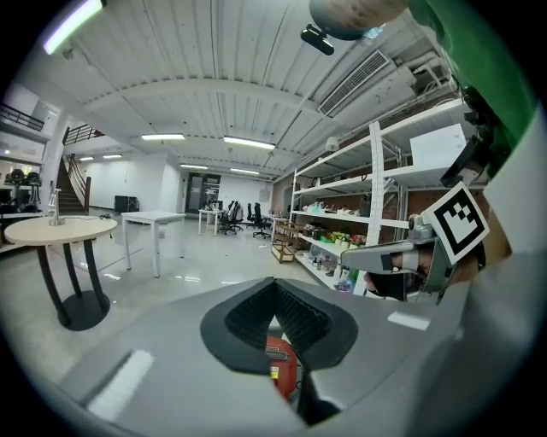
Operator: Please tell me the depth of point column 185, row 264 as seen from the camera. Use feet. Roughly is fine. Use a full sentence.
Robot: Measured from the camera, point column 185, row 264 is 6 ft away.
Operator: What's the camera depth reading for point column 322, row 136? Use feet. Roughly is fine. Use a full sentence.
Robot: From the viewpoint of this photo, point column 322, row 136 is 9 ft away.
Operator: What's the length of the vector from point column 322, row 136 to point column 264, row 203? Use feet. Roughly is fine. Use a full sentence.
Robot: The direct distance between point column 322, row 136 and point column 264, row 203 works out to 13 ft.
